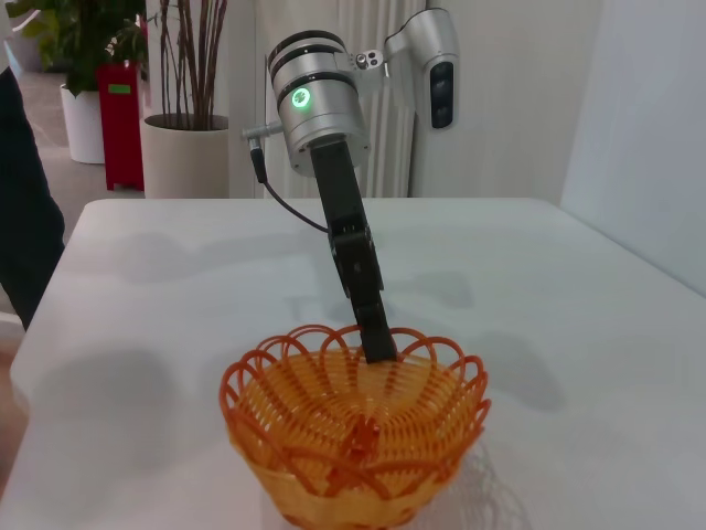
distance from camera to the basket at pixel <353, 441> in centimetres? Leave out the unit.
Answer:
36.1
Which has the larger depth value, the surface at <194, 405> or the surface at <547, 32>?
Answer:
surface at <547, 32>
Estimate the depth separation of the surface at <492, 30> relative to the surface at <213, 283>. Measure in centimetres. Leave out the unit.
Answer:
53.3
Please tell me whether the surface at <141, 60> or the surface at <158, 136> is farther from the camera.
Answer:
surface at <141, 60>
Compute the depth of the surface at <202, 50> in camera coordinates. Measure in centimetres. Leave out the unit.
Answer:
232.5
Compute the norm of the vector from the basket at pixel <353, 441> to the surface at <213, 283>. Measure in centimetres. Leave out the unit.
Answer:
28.0
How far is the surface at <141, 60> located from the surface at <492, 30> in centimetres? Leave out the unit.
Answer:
275.7
